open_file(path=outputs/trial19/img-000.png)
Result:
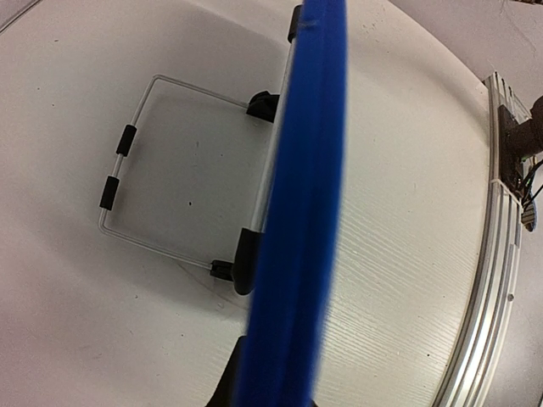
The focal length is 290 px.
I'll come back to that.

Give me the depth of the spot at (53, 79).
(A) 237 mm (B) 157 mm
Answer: (A)
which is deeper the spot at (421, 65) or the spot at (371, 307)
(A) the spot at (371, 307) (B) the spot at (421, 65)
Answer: (B)
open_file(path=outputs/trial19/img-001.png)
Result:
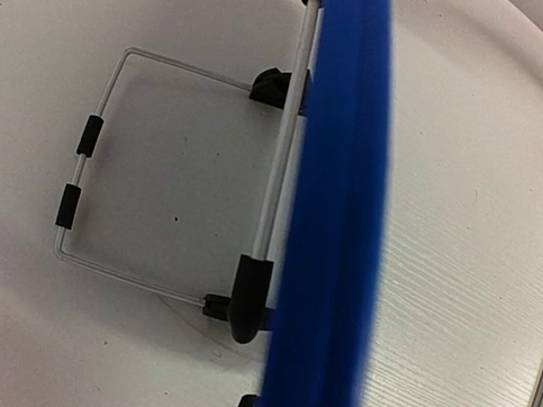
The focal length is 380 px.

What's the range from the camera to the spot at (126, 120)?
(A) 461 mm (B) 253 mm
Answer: (B)
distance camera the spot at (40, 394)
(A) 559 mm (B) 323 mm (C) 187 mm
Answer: (C)
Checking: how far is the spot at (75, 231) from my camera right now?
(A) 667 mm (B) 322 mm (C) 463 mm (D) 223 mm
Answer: (D)
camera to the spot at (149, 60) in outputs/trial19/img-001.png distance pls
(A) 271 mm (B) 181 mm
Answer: (A)
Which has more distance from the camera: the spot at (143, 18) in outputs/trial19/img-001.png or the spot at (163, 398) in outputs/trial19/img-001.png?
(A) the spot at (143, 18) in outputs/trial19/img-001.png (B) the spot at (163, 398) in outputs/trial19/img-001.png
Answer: (A)
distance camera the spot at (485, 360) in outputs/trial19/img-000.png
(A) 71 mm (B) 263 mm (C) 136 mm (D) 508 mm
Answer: (B)
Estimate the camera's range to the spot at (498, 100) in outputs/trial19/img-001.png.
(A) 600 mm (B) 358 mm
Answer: (B)
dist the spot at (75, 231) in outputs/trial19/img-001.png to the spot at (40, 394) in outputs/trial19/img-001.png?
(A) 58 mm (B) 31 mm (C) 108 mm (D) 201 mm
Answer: (C)
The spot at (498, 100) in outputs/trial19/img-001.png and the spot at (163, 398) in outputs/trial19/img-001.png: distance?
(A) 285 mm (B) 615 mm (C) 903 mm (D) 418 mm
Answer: (D)
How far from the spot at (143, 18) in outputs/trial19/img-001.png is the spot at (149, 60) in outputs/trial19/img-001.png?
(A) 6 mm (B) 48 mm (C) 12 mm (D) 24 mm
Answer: (B)
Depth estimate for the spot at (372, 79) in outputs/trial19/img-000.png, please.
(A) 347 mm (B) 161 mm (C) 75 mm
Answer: (A)
